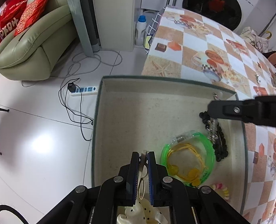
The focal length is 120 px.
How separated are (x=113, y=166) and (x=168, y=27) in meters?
0.319

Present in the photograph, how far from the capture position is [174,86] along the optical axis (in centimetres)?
16.2

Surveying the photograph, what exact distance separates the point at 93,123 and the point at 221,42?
0.385 m

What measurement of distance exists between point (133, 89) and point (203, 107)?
4.42 inches

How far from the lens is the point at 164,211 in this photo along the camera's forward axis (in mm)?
117

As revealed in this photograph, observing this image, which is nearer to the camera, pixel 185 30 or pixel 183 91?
pixel 183 91

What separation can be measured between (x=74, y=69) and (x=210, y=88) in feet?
3.202

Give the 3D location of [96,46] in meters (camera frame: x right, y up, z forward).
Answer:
(-0.334, 0.530, 0.859)

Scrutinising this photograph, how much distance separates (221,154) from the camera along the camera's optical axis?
142 millimetres

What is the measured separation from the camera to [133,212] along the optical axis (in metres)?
0.090

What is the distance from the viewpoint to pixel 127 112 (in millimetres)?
164

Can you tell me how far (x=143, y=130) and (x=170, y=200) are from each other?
101 millimetres

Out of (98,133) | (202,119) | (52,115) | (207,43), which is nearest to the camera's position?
(98,133)

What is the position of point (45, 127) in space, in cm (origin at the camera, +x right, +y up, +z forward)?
(-65.2, -9.3, 69.1)

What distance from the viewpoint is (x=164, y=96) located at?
176mm

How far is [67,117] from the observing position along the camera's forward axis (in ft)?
2.381

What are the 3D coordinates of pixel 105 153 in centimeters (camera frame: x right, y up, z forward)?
(-4.1, -5.0, 14.2)

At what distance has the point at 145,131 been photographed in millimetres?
156

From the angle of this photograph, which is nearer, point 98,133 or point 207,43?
point 98,133

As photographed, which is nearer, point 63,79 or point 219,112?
point 219,112

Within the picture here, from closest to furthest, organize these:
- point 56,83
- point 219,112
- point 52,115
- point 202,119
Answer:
point 219,112, point 202,119, point 52,115, point 56,83

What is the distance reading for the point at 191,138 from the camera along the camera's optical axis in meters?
0.152

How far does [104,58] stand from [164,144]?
937 millimetres
